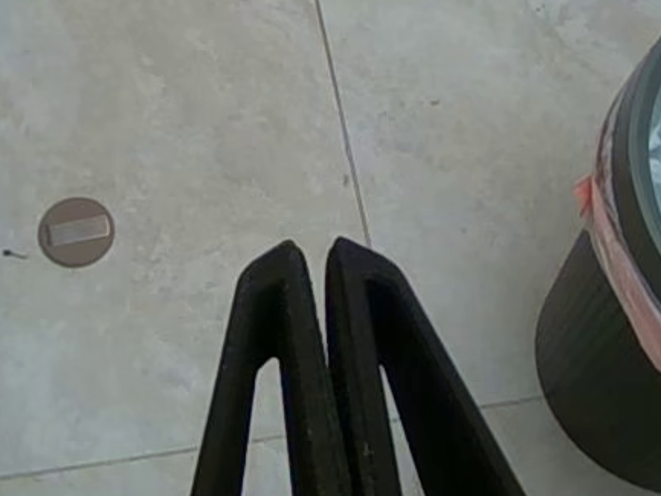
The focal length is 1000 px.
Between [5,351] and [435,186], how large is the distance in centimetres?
35.0

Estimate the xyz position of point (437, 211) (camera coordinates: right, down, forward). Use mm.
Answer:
(79, -27, 779)

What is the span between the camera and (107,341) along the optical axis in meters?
0.717

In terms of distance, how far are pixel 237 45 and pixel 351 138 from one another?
0.413ft

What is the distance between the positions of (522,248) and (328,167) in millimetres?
160

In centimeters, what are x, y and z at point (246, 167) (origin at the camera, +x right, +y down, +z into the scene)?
(-6.8, -6.3, 78.4)

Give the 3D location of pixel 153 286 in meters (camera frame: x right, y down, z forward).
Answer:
(-0.135, 0.029, 0.737)

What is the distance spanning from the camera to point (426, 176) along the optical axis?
2.595 ft

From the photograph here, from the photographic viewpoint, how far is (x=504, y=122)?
0.814 m

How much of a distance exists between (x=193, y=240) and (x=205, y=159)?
0.229 feet

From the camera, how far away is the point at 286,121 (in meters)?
0.803

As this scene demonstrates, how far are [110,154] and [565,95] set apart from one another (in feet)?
1.198

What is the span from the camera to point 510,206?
30.83 inches

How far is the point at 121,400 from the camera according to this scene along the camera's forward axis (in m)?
0.701

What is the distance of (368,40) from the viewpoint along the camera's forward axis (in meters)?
0.840

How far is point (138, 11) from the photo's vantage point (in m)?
0.834

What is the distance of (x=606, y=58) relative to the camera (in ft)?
2.771

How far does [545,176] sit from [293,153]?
195mm
